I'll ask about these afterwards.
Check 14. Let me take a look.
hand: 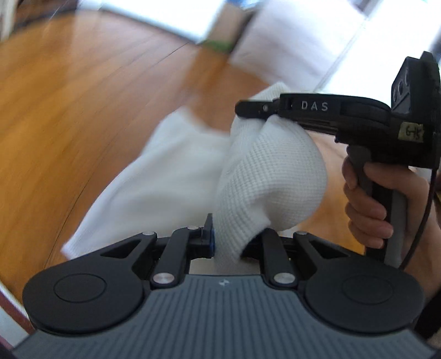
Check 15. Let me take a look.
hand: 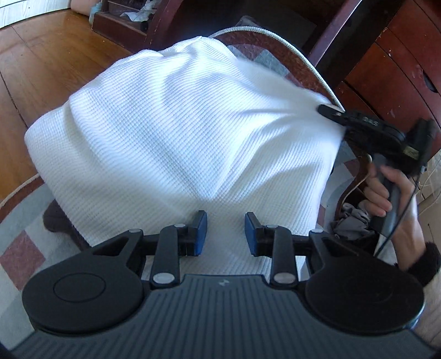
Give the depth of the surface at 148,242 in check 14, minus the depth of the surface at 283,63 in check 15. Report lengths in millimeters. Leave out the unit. -268
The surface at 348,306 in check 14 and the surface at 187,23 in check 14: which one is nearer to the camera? surface at 348,306 in check 14
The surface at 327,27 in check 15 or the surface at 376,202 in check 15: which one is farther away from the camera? surface at 327,27 in check 15
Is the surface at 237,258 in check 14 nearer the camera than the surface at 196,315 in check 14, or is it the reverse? surface at 196,315 in check 14
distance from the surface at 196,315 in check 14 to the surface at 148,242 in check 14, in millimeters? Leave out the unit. 49
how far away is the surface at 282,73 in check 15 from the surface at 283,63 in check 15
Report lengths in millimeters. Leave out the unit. 21
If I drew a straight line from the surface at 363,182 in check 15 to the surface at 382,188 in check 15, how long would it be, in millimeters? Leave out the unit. 382
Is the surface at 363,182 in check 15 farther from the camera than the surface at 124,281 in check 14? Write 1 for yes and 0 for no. 1
